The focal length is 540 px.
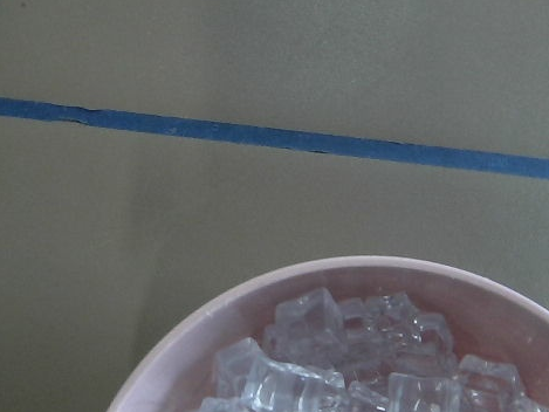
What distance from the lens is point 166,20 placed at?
0.294 meters

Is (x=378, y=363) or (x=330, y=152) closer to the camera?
(x=378, y=363)

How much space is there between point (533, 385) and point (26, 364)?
242 millimetres

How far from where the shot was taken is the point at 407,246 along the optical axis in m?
0.278

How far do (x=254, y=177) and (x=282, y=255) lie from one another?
4.4 cm

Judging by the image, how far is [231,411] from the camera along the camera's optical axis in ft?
0.703

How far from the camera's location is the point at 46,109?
291 millimetres

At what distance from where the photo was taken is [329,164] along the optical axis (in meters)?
0.283

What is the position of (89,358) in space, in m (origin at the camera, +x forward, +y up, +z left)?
(0.278, -0.080, 0.097)

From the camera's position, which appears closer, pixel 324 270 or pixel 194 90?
pixel 324 270

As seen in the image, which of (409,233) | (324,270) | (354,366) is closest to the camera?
(324,270)

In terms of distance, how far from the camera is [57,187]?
0.287 meters

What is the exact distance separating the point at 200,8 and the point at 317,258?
0.148 meters

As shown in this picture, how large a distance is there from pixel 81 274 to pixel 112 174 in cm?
5.5

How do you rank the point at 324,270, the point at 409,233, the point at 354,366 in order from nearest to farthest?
the point at 324,270
the point at 354,366
the point at 409,233

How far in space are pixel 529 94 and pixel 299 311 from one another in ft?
0.551

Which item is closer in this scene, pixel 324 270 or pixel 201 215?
pixel 324 270

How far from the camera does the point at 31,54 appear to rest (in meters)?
0.295

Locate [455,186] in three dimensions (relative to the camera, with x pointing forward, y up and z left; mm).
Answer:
(280, 10, -93)

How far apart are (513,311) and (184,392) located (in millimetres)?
135

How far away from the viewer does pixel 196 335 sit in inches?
7.56

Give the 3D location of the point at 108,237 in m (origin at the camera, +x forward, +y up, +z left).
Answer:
(0.284, -0.016, 0.088)

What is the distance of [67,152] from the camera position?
289 millimetres
